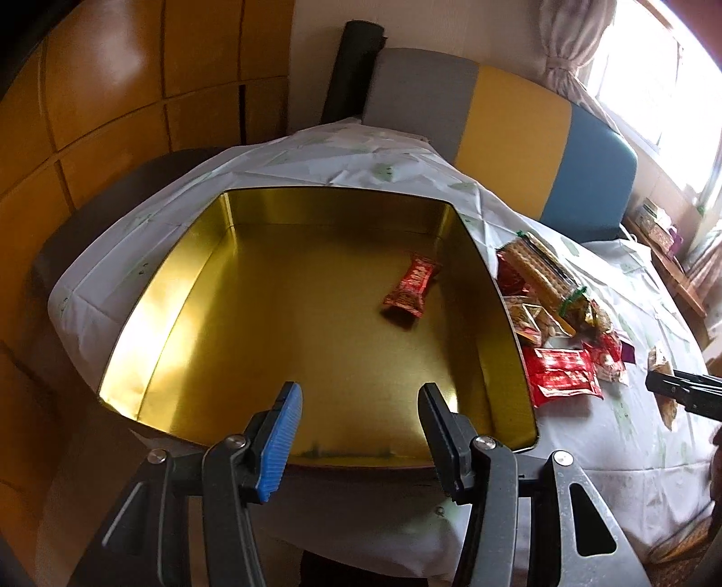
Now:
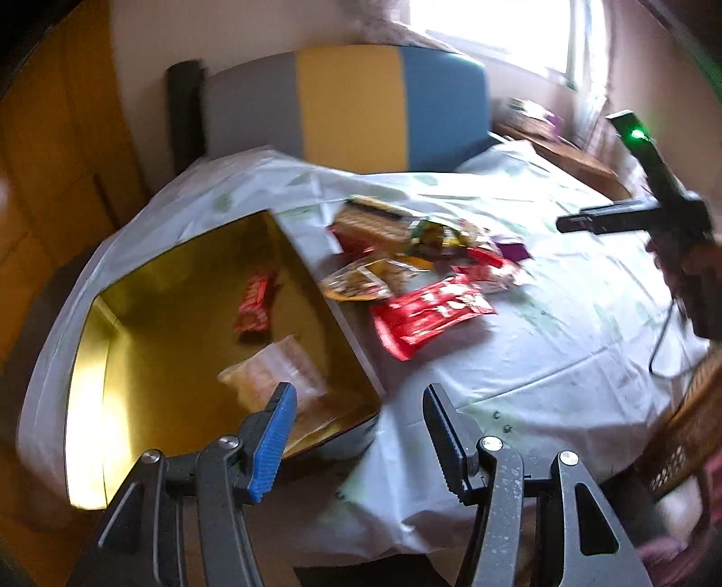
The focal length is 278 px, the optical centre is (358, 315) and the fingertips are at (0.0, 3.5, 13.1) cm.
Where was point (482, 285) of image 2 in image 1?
[598, 369]
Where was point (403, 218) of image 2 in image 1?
[566, 278]
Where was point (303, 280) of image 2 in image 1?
[466, 289]
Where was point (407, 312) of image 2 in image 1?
[546, 364]
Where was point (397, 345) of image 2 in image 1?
[533, 390]
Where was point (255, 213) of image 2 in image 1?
[435, 200]
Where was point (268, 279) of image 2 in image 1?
[432, 270]
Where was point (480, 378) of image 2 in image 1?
[572, 447]
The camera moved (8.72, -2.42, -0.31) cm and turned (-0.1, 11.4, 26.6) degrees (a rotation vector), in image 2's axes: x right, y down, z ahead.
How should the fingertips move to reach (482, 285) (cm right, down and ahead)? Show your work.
Same point in image 1: (598, 369)
Lens distortion: too large to triangulate
Depth by eye ≈ 26.6 cm
Right of the camera ≈ 12.8 cm
Down from the camera ≈ -3.1 cm
Offset = (right, down, depth) − fingertips = (12.8, -3.1, 26.6) − (0.0, 3.5, 13.1) = (12.8, -6.6, 13.5) cm
Is that point where the fingertips would close? no
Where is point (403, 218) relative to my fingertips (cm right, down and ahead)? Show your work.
Same point in image 1: (566, 278)
Lens distortion: too large to triangulate
Depth by eye ≈ 27.5 cm
Right of the camera ≈ 4.7 cm
Down from the camera ≈ -10.1 cm
Offset = (right, down, depth) − fingertips = (4.7, -10.1, 27.5) − (0.0, 3.5, 13.1) = (4.7, -13.6, 14.4) cm
Is that point where the fingertips would close? no
